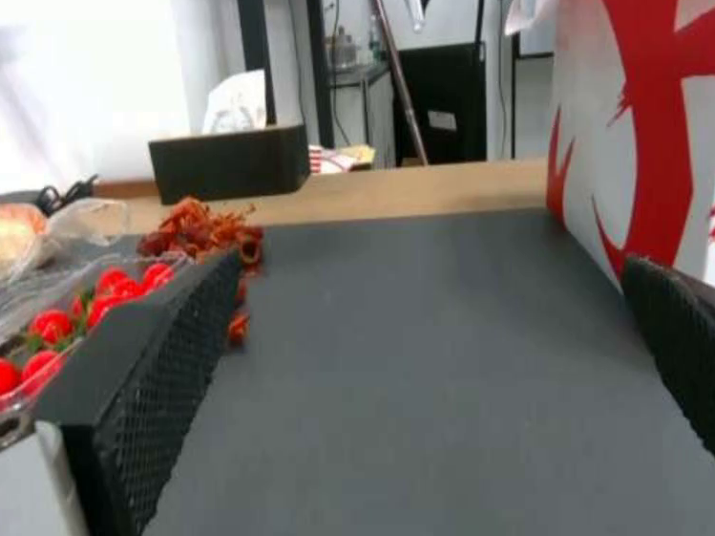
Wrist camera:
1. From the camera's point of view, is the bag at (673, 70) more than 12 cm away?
Yep
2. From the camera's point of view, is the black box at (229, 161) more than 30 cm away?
Yep
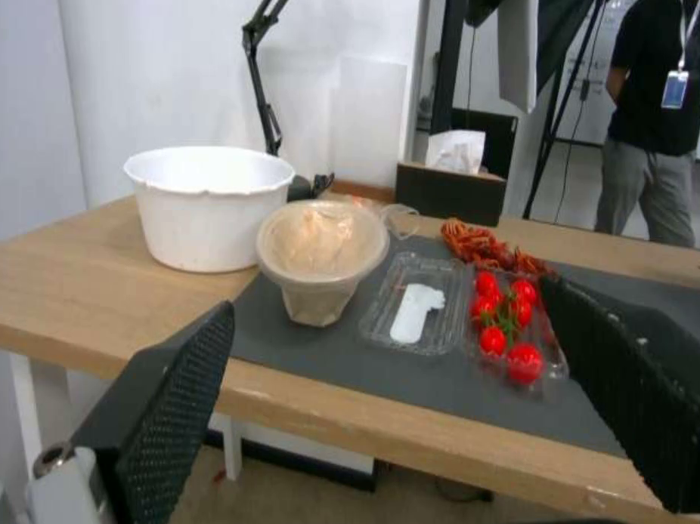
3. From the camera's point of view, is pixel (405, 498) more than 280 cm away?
Nope
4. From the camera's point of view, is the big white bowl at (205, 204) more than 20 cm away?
Yep
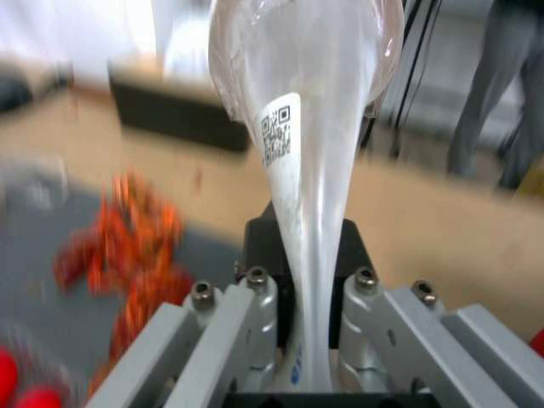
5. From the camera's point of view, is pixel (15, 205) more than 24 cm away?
Yep
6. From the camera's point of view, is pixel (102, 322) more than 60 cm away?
Nope
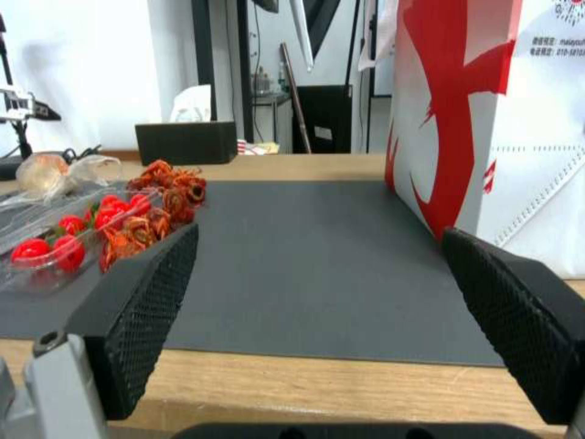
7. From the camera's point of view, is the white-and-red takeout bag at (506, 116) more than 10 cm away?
Yep
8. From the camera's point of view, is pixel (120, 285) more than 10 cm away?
Nope
